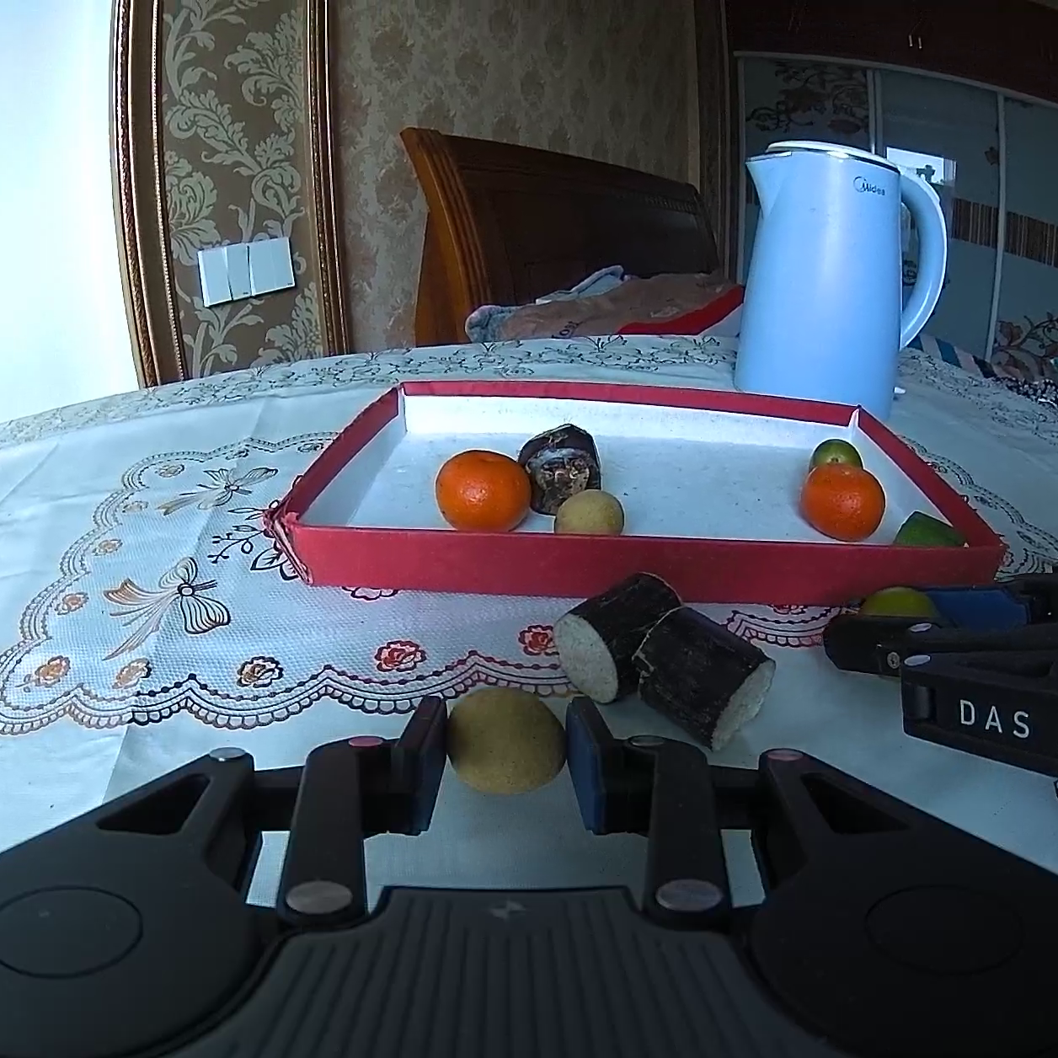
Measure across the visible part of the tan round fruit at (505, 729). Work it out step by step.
True size ≈ 2.5 cm
Endpoints: (505, 688), (505, 793)
Size in the image = 793 − 688 = 105 px
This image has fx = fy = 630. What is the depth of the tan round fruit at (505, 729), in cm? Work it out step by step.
Distance from the camera = focal length × true size / size in the image = 630 × 2.5 / 105 = 15.0 cm
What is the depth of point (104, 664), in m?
0.22
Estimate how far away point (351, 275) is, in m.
1.11
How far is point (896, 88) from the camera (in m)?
2.25
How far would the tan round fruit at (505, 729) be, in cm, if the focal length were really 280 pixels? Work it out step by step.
Distance from the camera = focal length × true size / size in the image = 280 × 2.5 / 105 = 6.7 cm
